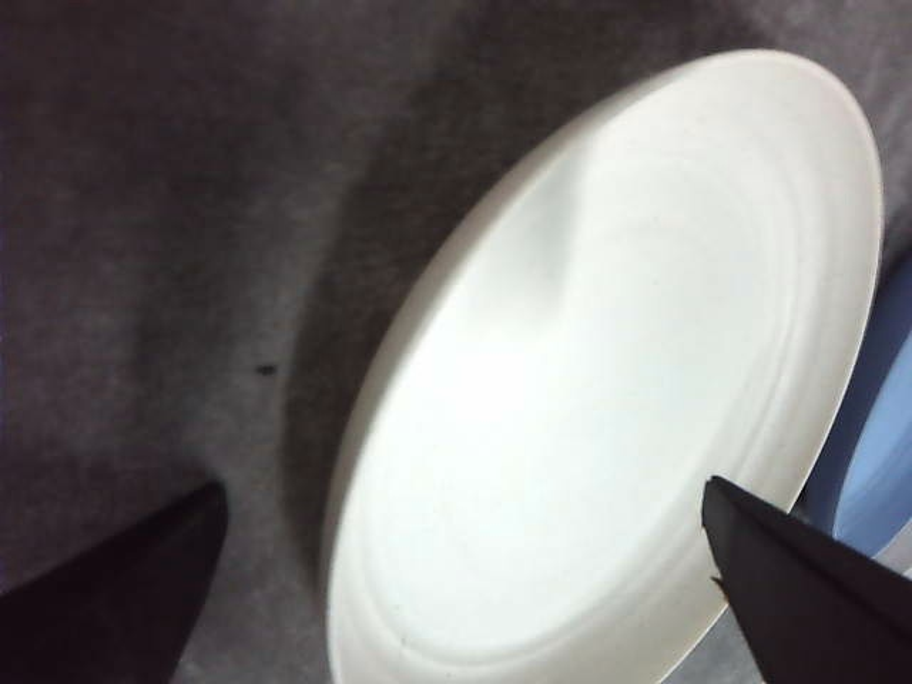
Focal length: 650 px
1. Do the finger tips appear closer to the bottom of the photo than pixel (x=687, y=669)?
No.
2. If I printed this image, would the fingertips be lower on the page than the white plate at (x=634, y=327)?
Yes.
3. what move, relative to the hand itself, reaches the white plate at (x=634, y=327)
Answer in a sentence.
The fingertips need to go 45 mm right, 13 mm up and 62 mm forward.
